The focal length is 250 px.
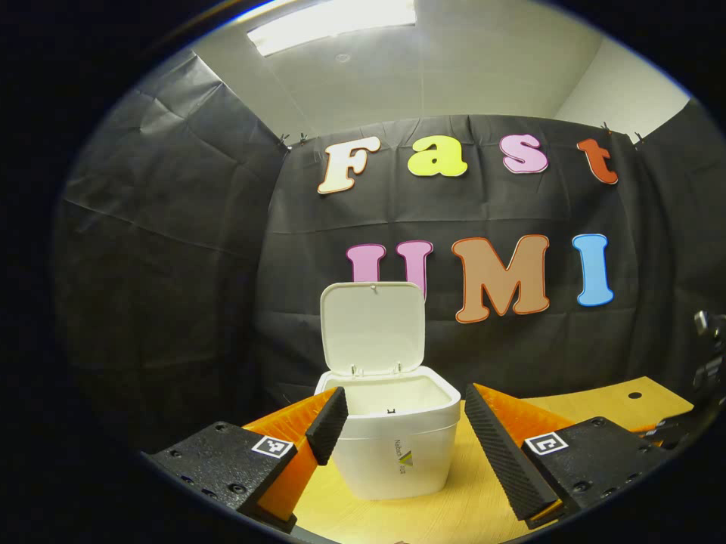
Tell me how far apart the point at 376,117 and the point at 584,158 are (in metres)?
1.828

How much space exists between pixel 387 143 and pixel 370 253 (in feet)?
1.845

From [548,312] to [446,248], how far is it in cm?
42.8

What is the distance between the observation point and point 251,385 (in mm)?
786

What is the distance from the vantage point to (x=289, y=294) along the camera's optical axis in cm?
90.5

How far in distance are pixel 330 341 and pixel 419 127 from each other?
1.013 metres

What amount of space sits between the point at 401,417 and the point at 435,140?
102.1 centimetres

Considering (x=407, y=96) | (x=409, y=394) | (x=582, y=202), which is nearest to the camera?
(x=409, y=394)

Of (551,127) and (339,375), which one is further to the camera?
(551,127)

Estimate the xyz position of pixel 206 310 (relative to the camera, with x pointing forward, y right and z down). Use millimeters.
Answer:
(640, -508, 135)

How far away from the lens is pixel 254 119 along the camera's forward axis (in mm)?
781

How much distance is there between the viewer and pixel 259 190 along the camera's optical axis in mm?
909

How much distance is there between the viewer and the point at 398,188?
0.839 meters

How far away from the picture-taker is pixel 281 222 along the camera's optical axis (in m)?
0.972

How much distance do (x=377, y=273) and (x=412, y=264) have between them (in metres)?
0.126

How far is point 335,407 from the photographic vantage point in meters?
0.118

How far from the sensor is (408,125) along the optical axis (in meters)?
0.879

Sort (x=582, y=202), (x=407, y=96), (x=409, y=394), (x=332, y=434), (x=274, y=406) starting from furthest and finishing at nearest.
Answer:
(x=407, y=96)
(x=274, y=406)
(x=582, y=202)
(x=409, y=394)
(x=332, y=434)

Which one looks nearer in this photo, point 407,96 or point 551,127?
point 551,127

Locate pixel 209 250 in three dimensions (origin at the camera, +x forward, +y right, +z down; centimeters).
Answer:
(66.4, -50.9, -7.9)

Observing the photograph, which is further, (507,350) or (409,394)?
(507,350)

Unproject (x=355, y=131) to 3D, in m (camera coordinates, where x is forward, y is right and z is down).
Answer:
(0.979, -0.068, -0.767)

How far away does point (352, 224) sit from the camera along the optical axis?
2.880 ft
